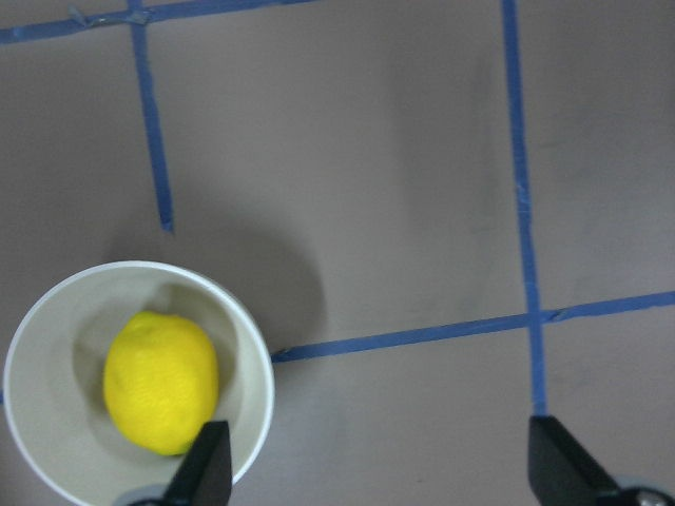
The distance separating the lemon from the fingertips is 17.2cm.
